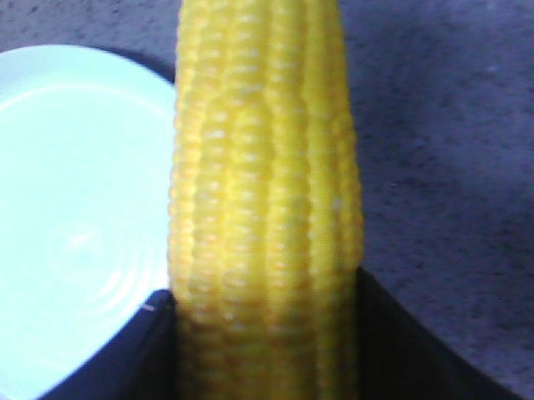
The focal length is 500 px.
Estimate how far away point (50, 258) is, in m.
0.24
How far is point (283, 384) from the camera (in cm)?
9.4
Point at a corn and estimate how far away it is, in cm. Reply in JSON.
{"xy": [261, 200], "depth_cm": 10.0}
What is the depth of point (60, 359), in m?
0.24
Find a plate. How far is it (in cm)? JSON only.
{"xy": [37, 241], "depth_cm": 24.0}
